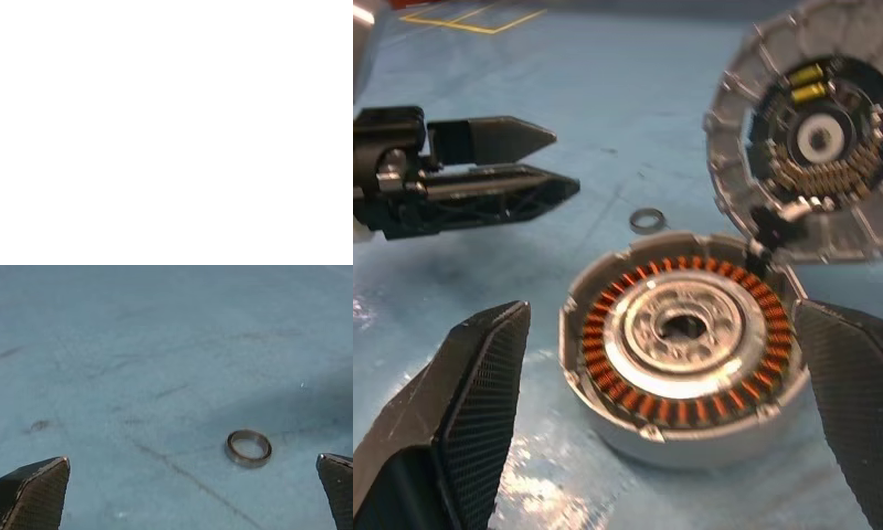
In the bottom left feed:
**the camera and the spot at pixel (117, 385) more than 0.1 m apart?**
yes

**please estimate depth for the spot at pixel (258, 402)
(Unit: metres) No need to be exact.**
About 0.19 m from the camera.

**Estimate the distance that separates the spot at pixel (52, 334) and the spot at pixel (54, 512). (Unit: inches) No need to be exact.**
I get 6 in.

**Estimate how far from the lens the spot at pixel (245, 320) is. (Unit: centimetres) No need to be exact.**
Roughly 26 cm.

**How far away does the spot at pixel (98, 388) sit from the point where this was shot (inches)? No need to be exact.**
Close to 7 in.

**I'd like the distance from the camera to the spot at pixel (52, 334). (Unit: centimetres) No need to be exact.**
22 cm or so.

